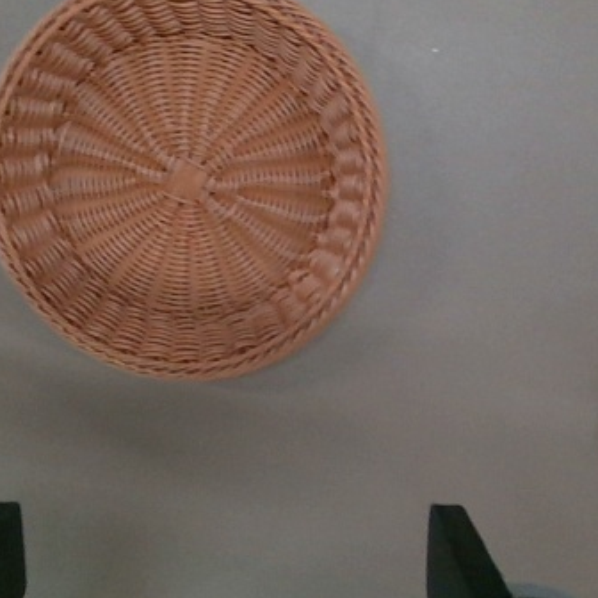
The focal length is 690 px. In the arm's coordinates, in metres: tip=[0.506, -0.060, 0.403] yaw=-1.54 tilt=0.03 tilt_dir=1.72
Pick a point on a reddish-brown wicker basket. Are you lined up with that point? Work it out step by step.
Reddish-brown wicker basket: pixel (184, 177)
Where the gripper would land: (278, 277)
Error right in the picture ≈ -0.072 m
Error up in the picture ≈ 0.078 m
Picture right, in the arm's axes = (cos(yaw), sin(yaw)) = (cos(-1.54), sin(-1.54)) = (0.031, -1.000)
Picture up, in the arm's axes = (-sin(yaw), cos(yaw)) = (1.000, 0.031)
Move = error right · picture right + error up · picture up = -0.072 · (0.031, -1.000) + 0.078 · (1.000, 0.031) = (0.076, 0.074) m
Goal = tip + move = (0.506, -0.060) + (0.076, 0.074) = (0.582, 0.014) m
Length of the move = √(0.076² + 0.074²) = 0.106 m
Lined up (within 0.02 m)? 0.106 ≥ 0.02, so no
